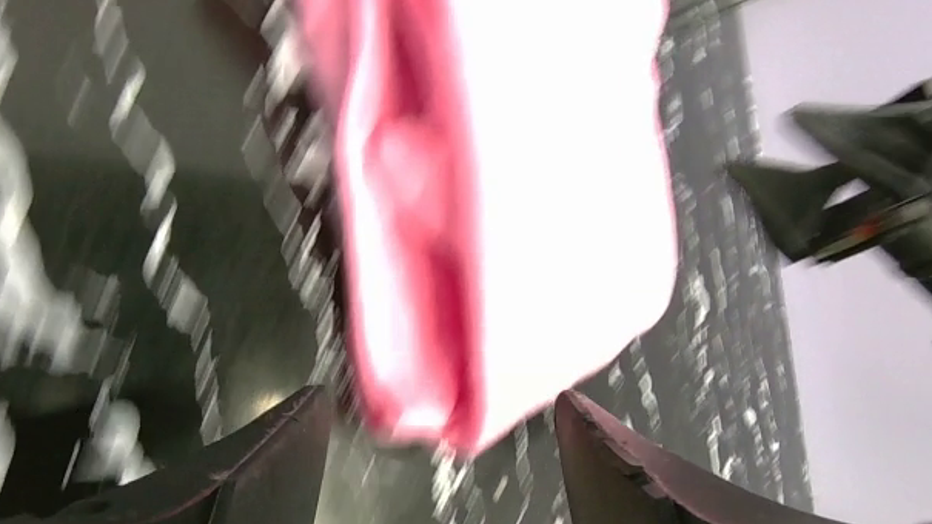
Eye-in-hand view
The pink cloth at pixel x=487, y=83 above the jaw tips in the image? Yes.
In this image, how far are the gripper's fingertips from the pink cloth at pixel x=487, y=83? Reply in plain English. Distance is 11.6 centimeters.
